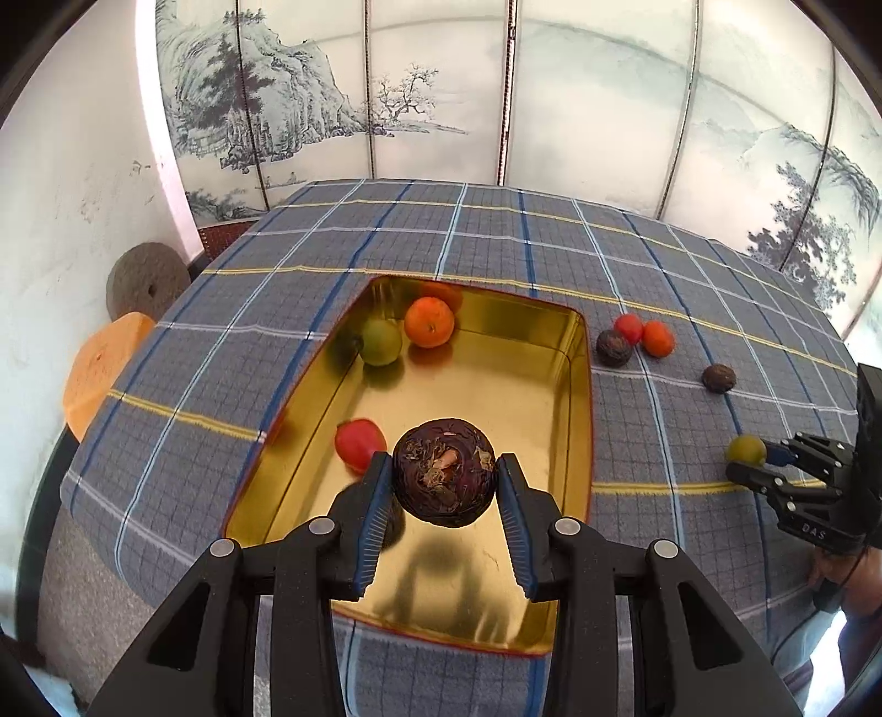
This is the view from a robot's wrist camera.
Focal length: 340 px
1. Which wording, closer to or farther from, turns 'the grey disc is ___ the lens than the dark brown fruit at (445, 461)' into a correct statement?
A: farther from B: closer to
A
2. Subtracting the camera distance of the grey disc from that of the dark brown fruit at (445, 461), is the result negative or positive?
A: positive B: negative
B
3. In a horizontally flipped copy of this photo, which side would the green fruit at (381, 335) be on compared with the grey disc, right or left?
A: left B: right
A
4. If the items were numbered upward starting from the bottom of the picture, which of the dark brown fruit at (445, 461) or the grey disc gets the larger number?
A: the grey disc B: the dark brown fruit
A
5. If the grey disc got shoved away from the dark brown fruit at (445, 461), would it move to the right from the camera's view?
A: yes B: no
B
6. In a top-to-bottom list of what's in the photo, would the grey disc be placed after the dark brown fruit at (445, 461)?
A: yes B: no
B
